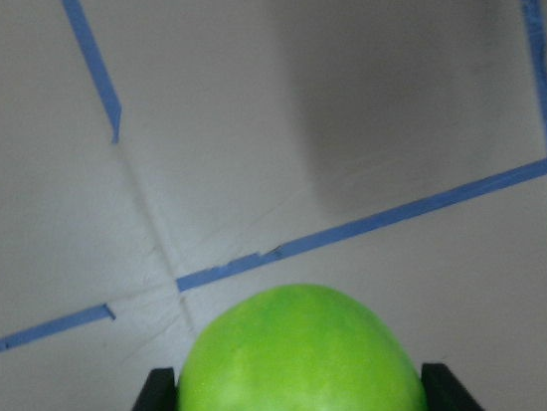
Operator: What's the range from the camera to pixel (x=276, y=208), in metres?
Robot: 0.291 m
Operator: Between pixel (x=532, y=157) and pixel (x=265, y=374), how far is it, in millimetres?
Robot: 227 mm
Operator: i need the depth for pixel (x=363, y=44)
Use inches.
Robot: 10.5 in
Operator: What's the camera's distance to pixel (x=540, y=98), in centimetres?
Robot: 27.3 cm
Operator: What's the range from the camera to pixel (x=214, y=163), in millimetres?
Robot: 284 mm
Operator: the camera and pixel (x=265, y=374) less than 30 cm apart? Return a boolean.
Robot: true
